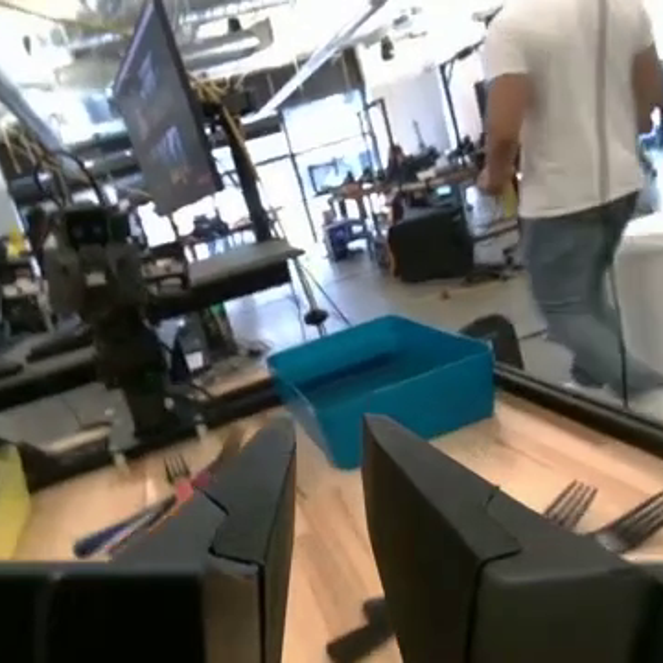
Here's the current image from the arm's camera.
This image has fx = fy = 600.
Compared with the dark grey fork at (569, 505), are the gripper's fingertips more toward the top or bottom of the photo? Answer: top
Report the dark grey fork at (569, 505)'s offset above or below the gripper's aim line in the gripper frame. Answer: down 20.1 cm
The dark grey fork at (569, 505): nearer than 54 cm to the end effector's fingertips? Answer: yes
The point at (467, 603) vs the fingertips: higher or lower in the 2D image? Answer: lower
